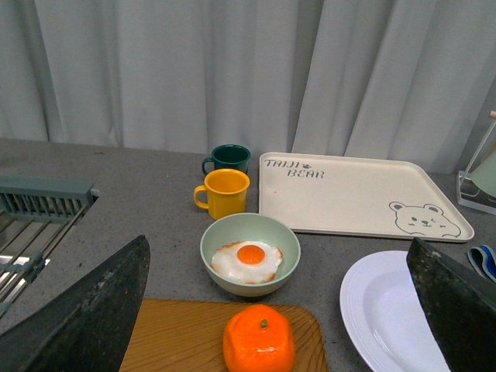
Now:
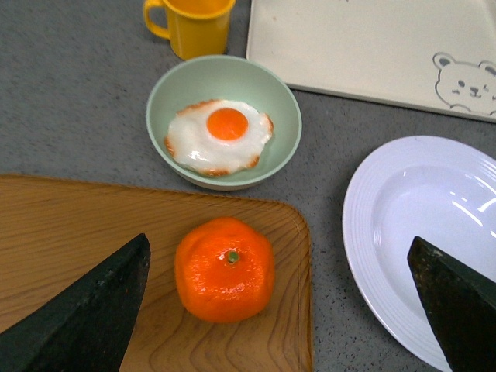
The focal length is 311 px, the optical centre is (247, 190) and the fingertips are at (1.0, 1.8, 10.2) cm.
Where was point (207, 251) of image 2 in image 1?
[246, 321]
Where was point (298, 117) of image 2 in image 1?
[298, 245]
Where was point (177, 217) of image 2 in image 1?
[221, 318]
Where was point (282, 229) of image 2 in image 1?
[298, 323]
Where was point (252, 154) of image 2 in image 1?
[270, 272]
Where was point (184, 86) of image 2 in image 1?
[221, 233]
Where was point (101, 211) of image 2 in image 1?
[166, 317]
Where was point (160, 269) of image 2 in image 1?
[209, 356]
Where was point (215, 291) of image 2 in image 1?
[253, 349]
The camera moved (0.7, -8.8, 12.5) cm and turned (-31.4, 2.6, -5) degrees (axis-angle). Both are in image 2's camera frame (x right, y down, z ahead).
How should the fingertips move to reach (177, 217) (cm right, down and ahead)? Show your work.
Match in image 1: (221, 318)
Lens distortion: small
Corrected for the turn = (221, 318) rotated by (31.4, -2.6, 5) degrees = (205, 138)
Parallax in y = 138 − 217 = -79 px
Pixels from centre = 138 − 190 = -52 px
Depth = (focal length × move down − pixels from centre × move ahead) / parallax = (311 × (-8.8) − (-52) × 12.5) / (-79) = (-2736.8 − (-650)) / (-79) = -2086.8 / (-79) = 26.4 cm
Right of the camera = (x − centre x) × depth / focal length = (177 − 247) × 26.4 / 311 = -5.9 cm
Down from the camera = (y − centre y) × depth / focal length = (217 − 190) × 26.4 / 311 = 2.3 cm
Offset = (right, down, depth) − fingertips = (-5.9, 2.3, 26.4) − (1.0, 1.8, 10.2) = (-6.9, 0.5, 16.2) cm
Between the fingers? no
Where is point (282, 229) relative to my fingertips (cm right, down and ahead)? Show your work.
Match in image 1: (298, 323)
Lens distortion: small
Corrected for the turn = (298, 323) rotated by (31.4, -2.6, 5) degrees = (276, 148)
Parallax in y = 148 − 229 = -81 px
Pixels from centre = 148 − 190 = -42 px
Depth = (focal length × move down − pixels from centre × move ahead) / parallax = (311 × (-8.8) − (-42) × 12.5) / (-81) = (-2736.8 − (-525)) / (-81) = -2211.8 / (-81) = 27.3 cm
Right of the camera = (x − centre x) × depth / focal length = (282 − 247) × 27.3 / 311 = 3.1 cm
Down from the camera = (y − centre y) × depth / focal length = (229 − 190) × 27.3 / 311 = 3.4 cm
Offset = (right, down, depth) − fingertips = (3.1, 3.4, 27.3) − (1.0, 1.8, 10.2) = (2.1, 1.6, 17.1) cm
Between the fingers? no
